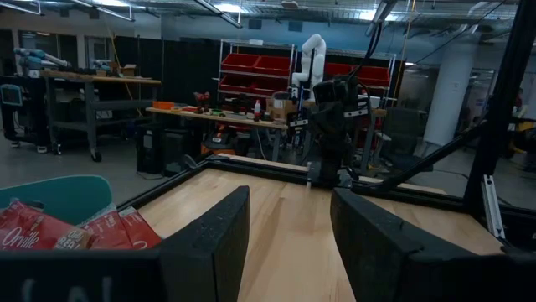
Input: In the wrist image, what vertical offset does the red popcorn bag at (144, 237) have from the end effector's pointing axis? Tell me briefly.
Output: Jog 5.3 inches down.
Input: Teleop check — nudging the hand 4 inches forward, would it still be short of the red popcorn bag at (144, 237)? (Y/N)
Output: Y
Input: what sideways move puts the gripper in line with the red popcorn bag at (144, 237)? Tell me briefly.
Output: Looks like 5.9 inches left.
